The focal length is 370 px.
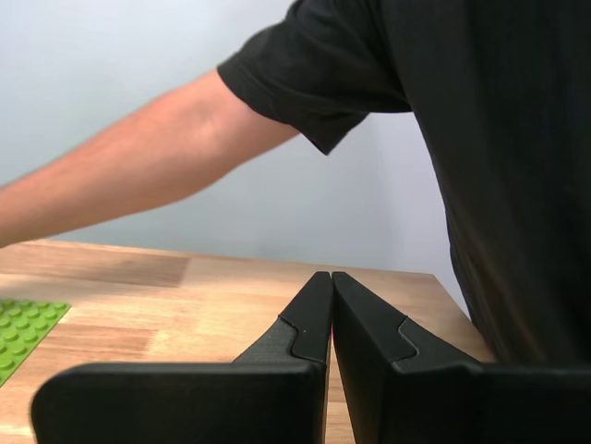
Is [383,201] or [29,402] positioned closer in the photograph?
[29,402]

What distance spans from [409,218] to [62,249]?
85.7cm

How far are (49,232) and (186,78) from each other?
0.659 meters

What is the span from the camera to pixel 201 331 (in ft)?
1.222

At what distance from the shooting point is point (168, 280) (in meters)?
0.449

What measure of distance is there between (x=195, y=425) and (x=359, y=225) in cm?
103.8

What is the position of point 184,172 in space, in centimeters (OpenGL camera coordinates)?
(-10.6, 4.5, -32.8)

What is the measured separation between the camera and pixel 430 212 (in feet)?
3.456

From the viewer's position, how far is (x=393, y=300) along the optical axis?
47.8cm

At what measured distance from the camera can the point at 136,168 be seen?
0.313 meters

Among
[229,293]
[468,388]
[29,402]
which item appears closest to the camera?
[468,388]

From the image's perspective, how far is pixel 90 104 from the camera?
87.4 cm

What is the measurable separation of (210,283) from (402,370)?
1.395ft

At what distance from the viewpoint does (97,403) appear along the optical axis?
3.5cm

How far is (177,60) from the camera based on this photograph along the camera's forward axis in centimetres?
86.1

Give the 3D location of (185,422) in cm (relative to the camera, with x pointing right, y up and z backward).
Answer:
(-1.2, -2.0, -3.6)

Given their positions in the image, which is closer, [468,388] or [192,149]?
[468,388]

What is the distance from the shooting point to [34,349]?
32.0cm

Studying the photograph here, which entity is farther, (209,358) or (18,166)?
(18,166)

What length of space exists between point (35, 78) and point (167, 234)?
1.569 feet

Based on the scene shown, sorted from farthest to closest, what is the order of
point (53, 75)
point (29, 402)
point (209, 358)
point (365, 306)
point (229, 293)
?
point (53, 75) > point (229, 293) > point (209, 358) > point (29, 402) > point (365, 306)

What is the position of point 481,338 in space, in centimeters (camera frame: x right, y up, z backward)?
(21.2, -13.7, -42.7)

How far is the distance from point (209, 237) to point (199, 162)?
737 millimetres
